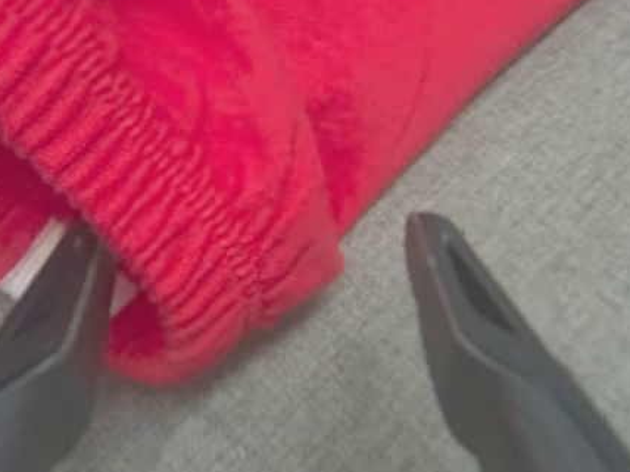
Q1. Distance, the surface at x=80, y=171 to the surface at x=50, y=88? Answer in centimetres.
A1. 1 centimetre

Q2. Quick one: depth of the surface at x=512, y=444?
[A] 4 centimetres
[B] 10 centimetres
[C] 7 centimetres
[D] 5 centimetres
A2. C

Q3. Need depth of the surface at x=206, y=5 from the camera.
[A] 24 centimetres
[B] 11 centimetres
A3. B

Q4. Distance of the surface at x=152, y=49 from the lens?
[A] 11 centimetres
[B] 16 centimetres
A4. A

